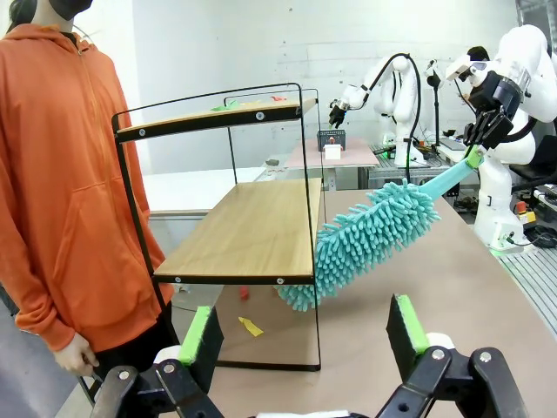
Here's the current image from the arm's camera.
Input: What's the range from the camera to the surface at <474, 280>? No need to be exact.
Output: 0.53 meters
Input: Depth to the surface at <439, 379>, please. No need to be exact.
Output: 0.08 meters
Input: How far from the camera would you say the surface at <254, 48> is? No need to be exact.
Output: 3.26 meters
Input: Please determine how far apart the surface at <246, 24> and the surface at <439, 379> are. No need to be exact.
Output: 3.83 meters
